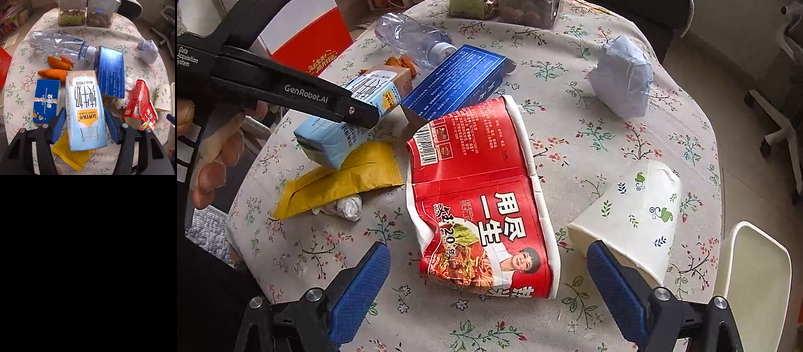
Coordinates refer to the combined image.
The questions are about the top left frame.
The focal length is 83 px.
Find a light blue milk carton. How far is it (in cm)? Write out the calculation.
Pixel: (85, 107)
Edges: (66, 111), (103, 108)
Apparent size = sqrt((103 - 66)**2 + (111 - 108)**2) = 37 px
Physical size ~ 5.0 cm
Depth = focal length * physical size / apparent size = 83 * 5.0 / 37 = 11.2 cm
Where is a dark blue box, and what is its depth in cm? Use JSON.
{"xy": [110, 72], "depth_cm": 15.5}
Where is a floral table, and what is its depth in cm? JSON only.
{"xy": [114, 31], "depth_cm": 21.8}
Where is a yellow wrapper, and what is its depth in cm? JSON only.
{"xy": [72, 157], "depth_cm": 11.6}
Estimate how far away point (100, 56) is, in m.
0.161
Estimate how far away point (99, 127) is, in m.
0.097
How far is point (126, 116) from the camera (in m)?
0.135
